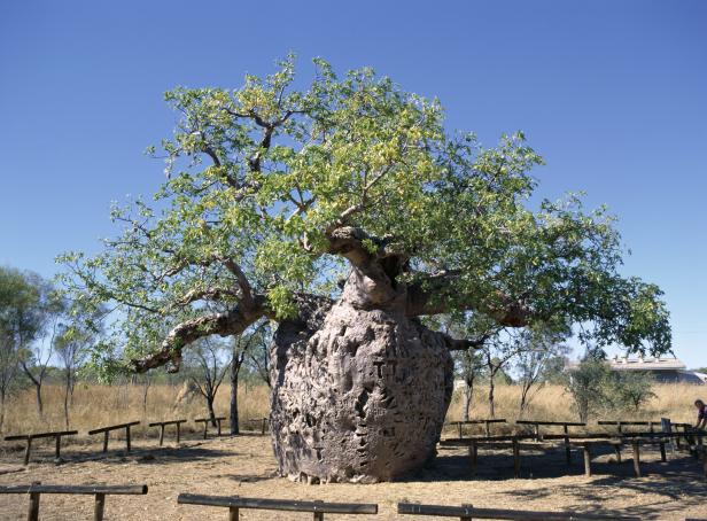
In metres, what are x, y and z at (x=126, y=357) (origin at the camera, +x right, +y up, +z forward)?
(-3.58, -1.53, 9.88)

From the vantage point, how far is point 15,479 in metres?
10.6

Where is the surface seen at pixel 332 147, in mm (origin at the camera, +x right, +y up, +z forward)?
(-294, 1563, 8648)

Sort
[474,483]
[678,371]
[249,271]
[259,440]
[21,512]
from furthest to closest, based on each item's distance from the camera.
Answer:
[678,371], [259,440], [249,271], [474,483], [21,512]

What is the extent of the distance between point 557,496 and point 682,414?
56.2 ft

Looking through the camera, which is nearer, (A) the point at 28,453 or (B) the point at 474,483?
(B) the point at 474,483

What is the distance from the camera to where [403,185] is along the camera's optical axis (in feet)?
26.5

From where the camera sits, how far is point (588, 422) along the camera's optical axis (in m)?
20.4

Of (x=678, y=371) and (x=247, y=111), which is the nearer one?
(x=247, y=111)

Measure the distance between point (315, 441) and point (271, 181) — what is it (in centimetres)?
437

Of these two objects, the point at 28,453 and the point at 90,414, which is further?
the point at 90,414

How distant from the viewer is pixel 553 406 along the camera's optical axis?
81.9ft

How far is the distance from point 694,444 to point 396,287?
731 cm

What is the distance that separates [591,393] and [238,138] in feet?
52.5

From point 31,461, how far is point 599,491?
10.8 m

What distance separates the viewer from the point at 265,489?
9.46 meters

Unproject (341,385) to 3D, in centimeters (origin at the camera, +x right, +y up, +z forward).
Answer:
(-18, -189, 949)

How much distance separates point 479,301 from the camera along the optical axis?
8.63 meters

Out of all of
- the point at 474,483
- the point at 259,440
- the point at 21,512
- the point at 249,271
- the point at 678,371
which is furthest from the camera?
the point at 678,371

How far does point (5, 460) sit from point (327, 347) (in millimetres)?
8036

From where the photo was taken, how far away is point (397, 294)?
10.0 metres

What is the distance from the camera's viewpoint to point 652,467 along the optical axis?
10969mm

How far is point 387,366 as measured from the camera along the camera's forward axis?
9.42 m
